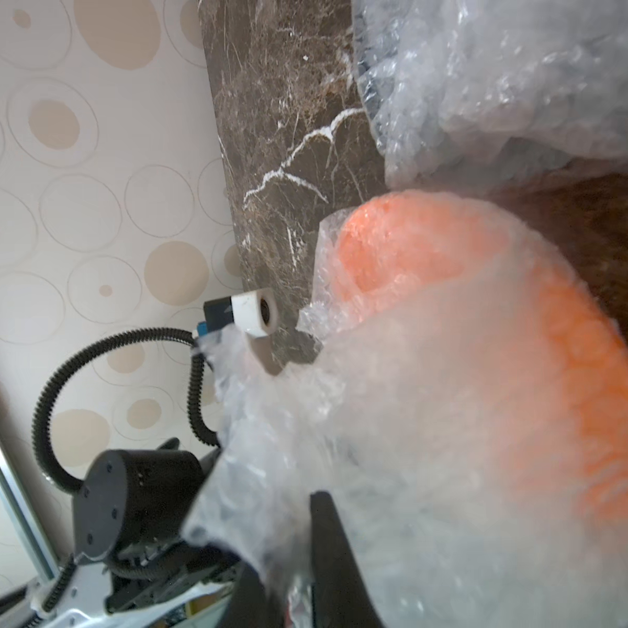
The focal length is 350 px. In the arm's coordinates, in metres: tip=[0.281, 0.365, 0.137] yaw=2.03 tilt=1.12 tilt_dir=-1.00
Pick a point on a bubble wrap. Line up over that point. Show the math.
Bubble wrap: pixel (500, 88)
Spot straight below the gripper: (578, 372)
Gap right in the picture ≈ -0.042 m
Gap up in the picture ≈ 0.090 m
Picture right, in the arm's axes = (cos(yaw), sin(yaw)) = (cos(2.03), sin(2.03)) = (-0.443, 0.896)
Picture up, in the arm's axes = (-sin(yaw), cos(yaw)) = (-0.896, -0.443)
Move = gap right × picture right + gap up × picture up = -0.042 × (-0.443, 0.896) + 0.090 × (-0.896, -0.443) = (-0.062, -0.078) m
New position = tip + move = (0.281, 0.365) + (-0.062, -0.078) = (0.219, 0.287) m
Distance to move = √((-0.062)² + (-0.078)²) = 0.100 m
Already lined up (within 0.02 m)? 0.100 ≥ 0.02, so no
